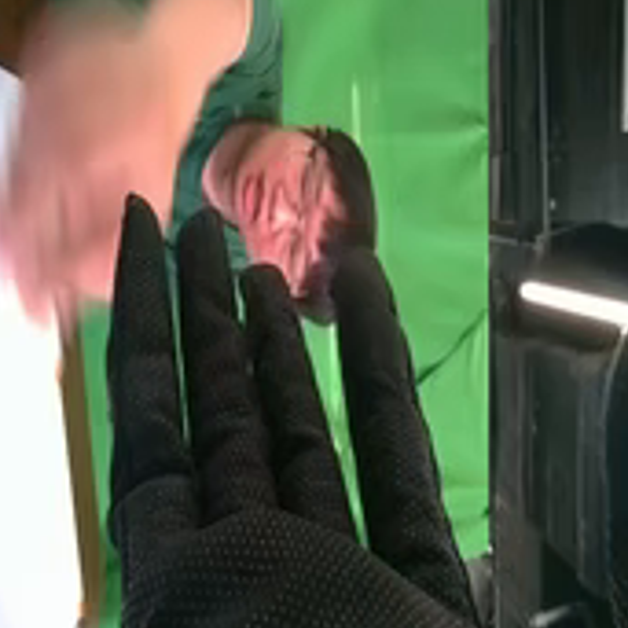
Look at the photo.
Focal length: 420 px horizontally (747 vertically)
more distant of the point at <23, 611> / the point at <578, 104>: the point at <578, 104>
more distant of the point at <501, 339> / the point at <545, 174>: the point at <501, 339>
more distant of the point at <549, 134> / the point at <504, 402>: the point at <504, 402>
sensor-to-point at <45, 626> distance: 0.33 meters
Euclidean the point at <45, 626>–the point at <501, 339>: 2.93 meters
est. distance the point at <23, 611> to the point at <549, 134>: 2.65 meters
